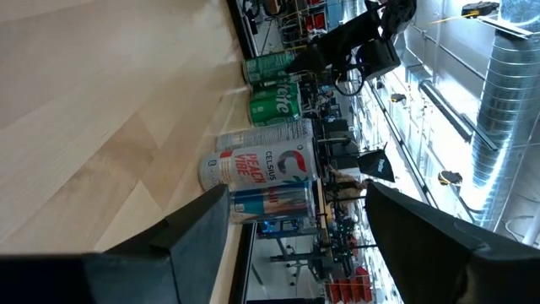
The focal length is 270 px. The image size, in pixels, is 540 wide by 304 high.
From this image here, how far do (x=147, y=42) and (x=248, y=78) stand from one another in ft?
1.247

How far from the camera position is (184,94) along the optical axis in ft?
1.203

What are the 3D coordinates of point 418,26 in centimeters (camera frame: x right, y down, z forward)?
(242.0, -197.5, 430.5)

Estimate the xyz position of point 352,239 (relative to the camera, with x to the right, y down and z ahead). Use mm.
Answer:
(1116, 1126, 3528)

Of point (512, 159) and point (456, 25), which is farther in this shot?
point (456, 25)

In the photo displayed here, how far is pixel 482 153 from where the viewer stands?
3.007m

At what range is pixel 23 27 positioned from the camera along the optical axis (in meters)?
0.173

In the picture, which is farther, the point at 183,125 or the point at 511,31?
the point at 511,31

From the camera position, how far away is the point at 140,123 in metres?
0.270

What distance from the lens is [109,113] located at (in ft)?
0.763

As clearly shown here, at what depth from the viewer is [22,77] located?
0.168 meters

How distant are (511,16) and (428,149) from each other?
229.7 cm

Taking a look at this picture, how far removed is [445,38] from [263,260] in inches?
151.92

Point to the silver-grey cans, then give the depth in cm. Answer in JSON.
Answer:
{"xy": [262, 165], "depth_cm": 34.6}

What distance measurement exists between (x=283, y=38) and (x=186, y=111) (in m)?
4.424

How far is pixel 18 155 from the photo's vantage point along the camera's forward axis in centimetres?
15.9

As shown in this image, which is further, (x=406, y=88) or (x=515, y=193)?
(x=406, y=88)

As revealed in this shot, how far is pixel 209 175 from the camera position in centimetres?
36.5
